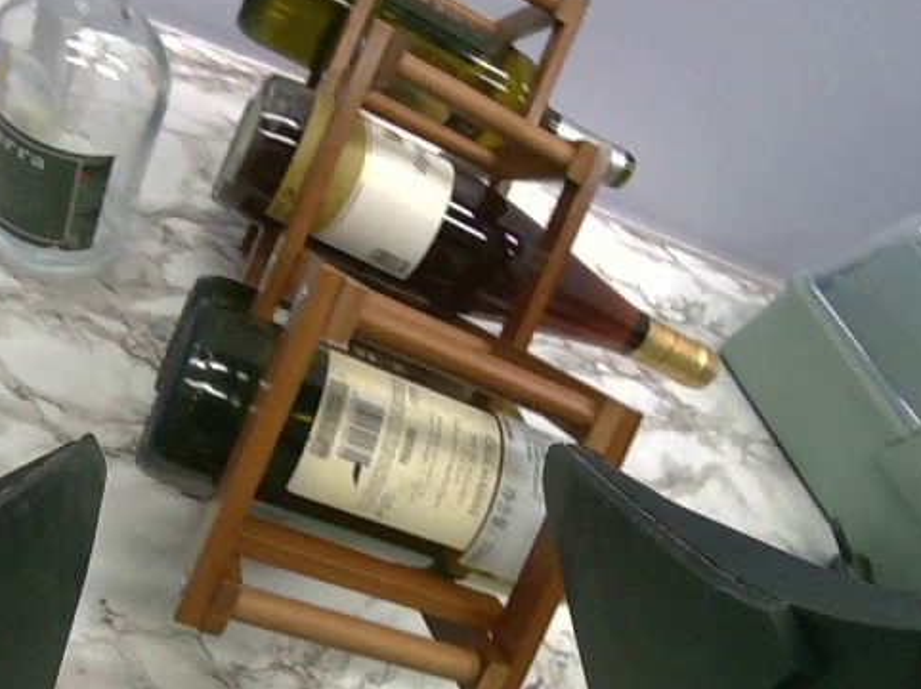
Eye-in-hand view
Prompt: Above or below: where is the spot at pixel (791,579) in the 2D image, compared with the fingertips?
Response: In the 2D image, the spot at pixel (791,579) is below the fingertips.

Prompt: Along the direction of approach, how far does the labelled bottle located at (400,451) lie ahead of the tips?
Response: Something like 0.075 metres.

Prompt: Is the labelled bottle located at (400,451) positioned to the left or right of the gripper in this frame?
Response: I'm going with right.

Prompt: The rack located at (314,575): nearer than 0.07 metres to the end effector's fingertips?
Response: Nope

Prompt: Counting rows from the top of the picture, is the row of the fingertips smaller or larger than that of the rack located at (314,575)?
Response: The row number is smaller for the fingertips.

